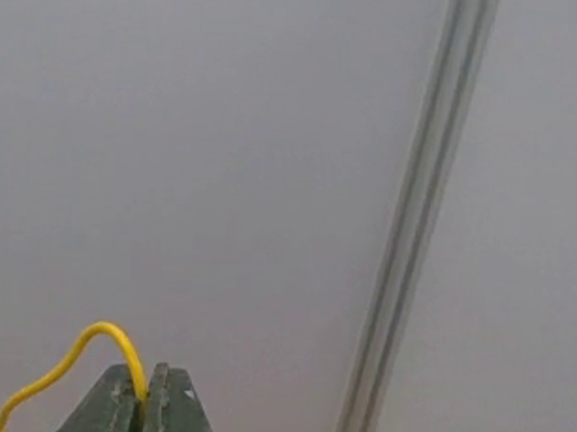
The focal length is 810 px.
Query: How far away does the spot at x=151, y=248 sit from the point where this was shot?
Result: 74.4 centimeters.
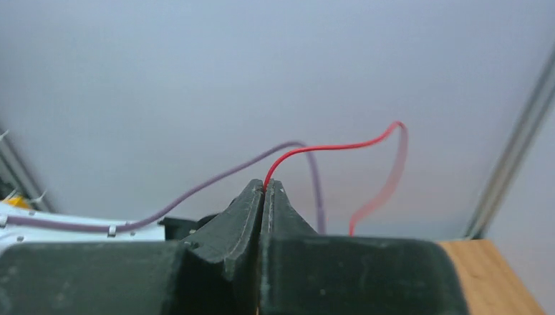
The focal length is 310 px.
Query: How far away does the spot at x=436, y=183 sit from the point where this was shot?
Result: 69.4 centimeters.
